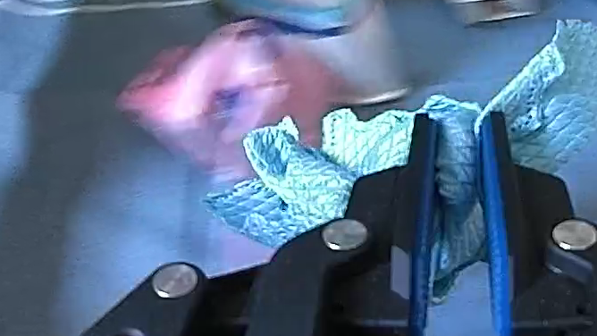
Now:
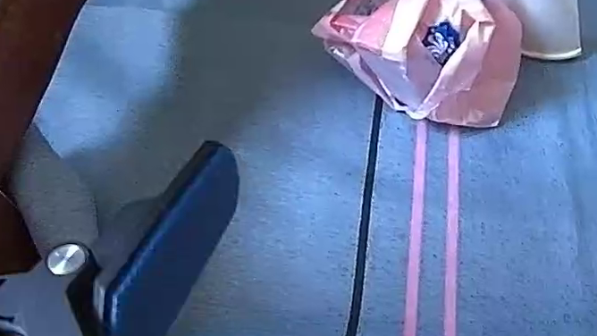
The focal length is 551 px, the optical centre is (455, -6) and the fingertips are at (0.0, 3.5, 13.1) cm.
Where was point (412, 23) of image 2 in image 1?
[200, 90]
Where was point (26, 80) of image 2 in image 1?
out of view
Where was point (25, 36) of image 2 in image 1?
out of view
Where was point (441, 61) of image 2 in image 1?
[232, 124]
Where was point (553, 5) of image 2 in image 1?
[361, 49]
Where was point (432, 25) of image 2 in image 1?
[220, 90]
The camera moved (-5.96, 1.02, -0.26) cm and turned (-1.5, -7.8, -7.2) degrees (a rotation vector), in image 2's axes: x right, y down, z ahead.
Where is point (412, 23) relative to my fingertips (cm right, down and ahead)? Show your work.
Match in image 1: (200, 90)
Lens distortion: too large to triangulate
Depth ~ 21.4 cm
Right of the camera = (x - centre x) * depth / focal length = (412 - 455) * 21.4 / 551 = -1.7 cm
Down from the camera = (y - centre y) * depth / focal length = (23 - (-6)) * 21.4 / 551 = 1.1 cm
From the fingertips = (right, down, depth) - fingertips = (-1.7, 1.1, 21.4) - (0.0, 3.5, 13.1) = (-1.7, -2.4, 8.3) cm
Between the fingers? no
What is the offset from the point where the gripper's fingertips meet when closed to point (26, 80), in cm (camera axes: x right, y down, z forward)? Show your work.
Match in image 1: out of view, so can't triangulate
Depth ~ 14.9 cm
Right of the camera ~ -15.1 cm
Down from the camera ~ 3.0 cm
From the fingertips = (right, down, depth) - fingertips = (-15.1, 3.0, 14.9) - (0.0, 3.5, 13.1) = (-15.1, -0.5, 1.8) cm
Between the fingers? no
